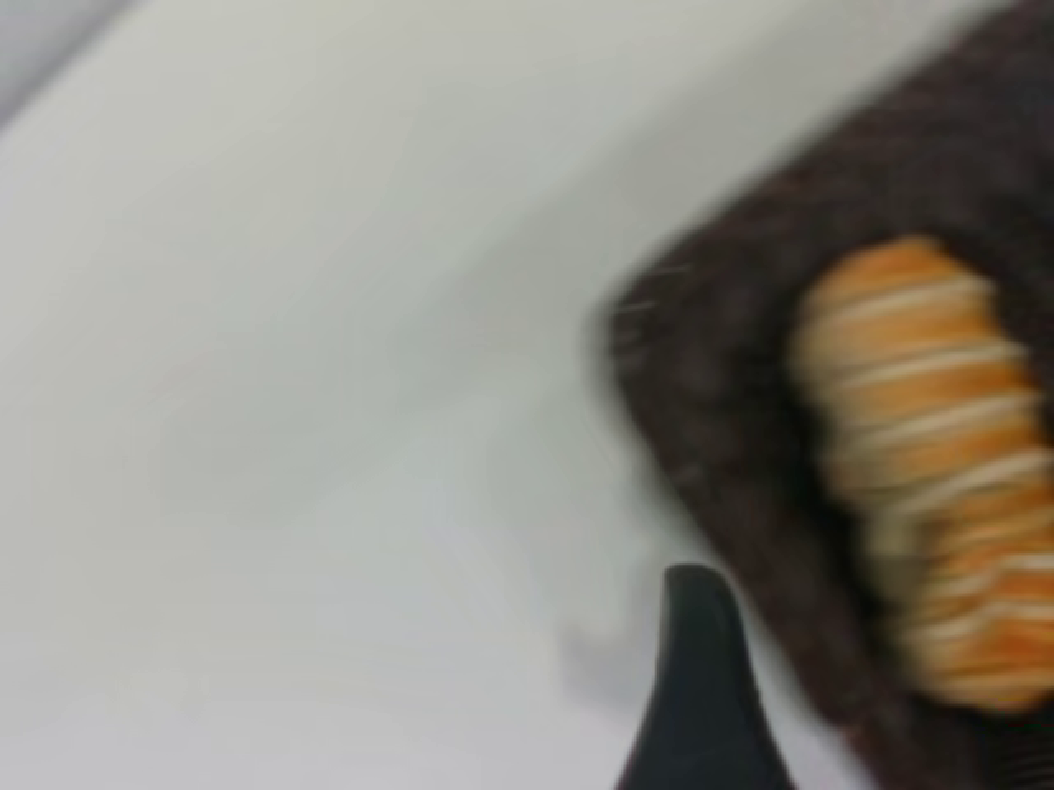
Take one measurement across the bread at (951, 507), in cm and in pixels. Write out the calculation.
Physical size ≈ 14.7 cm
Opposite edges: (876, 246), (1010, 712)
Apparent size = √((1010 − 876)² + (712 − 246)²) = 485 px
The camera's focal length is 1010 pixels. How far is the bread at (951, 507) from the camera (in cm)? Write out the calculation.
Depth = focal length × physical size / apparent size = 1010 × 14.7 / 485 = 30.6 cm
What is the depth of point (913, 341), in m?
0.31
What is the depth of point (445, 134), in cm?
41.7
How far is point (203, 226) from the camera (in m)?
0.44
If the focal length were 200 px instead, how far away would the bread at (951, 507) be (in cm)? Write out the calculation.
Depth = focal length × physical size / apparent size = 200 × 14.7 / 485 = 6.1 cm
